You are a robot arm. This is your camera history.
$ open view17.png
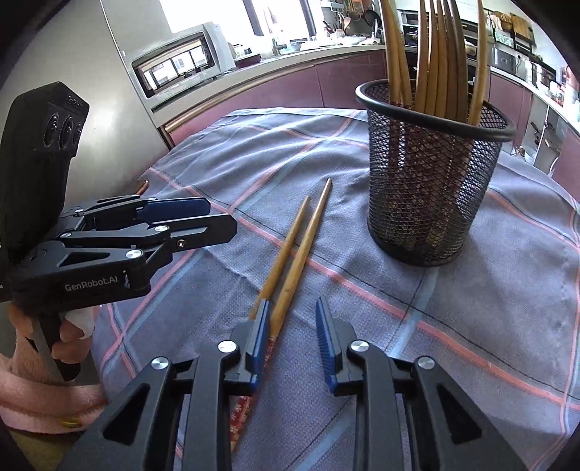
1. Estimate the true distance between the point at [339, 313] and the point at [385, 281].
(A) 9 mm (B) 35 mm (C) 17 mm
(B) 35 mm
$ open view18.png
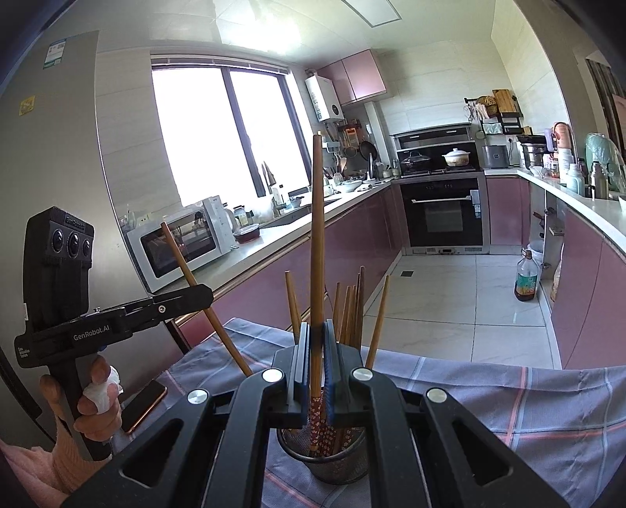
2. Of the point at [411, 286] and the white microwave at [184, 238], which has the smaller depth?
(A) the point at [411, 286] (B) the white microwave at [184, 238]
(B) the white microwave at [184, 238]
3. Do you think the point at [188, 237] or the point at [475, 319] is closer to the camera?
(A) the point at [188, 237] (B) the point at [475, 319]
(A) the point at [188, 237]
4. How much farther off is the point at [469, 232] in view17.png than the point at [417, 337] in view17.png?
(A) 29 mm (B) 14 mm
(A) 29 mm
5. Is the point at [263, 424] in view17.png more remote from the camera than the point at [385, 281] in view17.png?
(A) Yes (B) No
(B) No
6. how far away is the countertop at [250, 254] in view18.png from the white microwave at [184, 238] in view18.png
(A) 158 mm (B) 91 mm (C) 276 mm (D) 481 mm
(C) 276 mm
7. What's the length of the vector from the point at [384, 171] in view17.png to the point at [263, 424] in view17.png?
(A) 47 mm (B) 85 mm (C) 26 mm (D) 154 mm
(D) 154 mm
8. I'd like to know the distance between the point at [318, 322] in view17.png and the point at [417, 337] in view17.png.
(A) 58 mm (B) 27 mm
(A) 58 mm
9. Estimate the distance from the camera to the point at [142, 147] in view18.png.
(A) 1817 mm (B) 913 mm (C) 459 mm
(B) 913 mm
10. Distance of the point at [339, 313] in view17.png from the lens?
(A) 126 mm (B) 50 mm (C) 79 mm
(A) 126 mm
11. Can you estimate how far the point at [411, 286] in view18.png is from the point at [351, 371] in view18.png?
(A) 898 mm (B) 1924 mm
(B) 1924 mm
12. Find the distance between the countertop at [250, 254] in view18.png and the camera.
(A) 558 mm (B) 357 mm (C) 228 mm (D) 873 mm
(D) 873 mm
